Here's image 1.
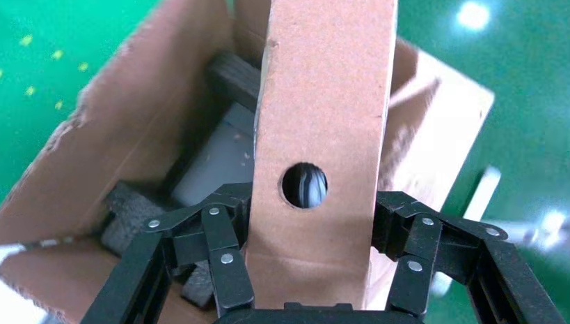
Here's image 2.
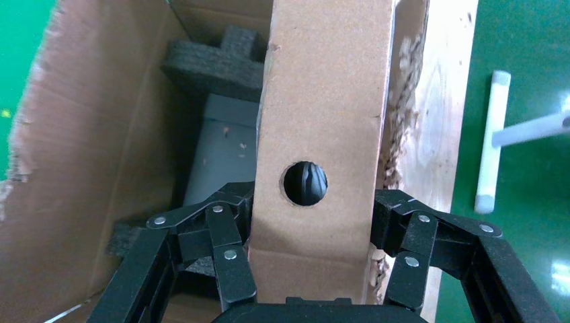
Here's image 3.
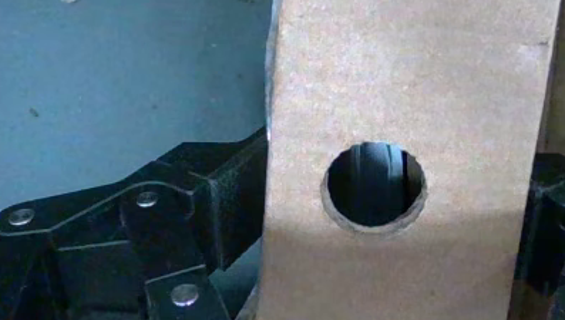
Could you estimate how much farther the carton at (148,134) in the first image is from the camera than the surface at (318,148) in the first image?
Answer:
33.8 cm
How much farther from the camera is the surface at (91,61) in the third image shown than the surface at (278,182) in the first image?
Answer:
13.4 cm
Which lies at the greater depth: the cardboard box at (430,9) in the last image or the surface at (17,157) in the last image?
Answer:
The surface at (17,157) in the last image
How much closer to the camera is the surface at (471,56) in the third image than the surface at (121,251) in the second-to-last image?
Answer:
25.4 cm
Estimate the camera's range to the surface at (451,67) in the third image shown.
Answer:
11.5 cm
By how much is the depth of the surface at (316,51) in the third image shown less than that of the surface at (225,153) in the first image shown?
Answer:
43.9 cm
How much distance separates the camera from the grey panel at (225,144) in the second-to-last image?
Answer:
48.8 cm
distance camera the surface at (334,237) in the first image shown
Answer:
12.2 cm
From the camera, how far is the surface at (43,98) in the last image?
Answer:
26.1 cm
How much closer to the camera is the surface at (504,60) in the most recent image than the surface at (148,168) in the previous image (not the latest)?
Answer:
31.2 cm
